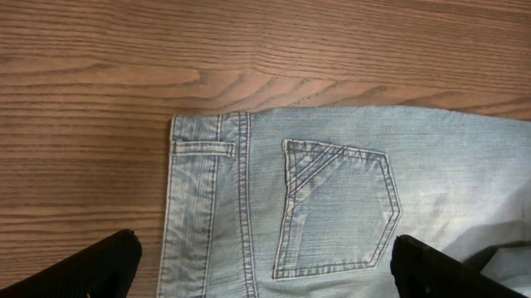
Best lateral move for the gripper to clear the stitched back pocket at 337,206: left.
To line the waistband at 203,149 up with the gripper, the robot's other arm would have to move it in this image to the right.
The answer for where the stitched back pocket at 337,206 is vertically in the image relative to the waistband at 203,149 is down.
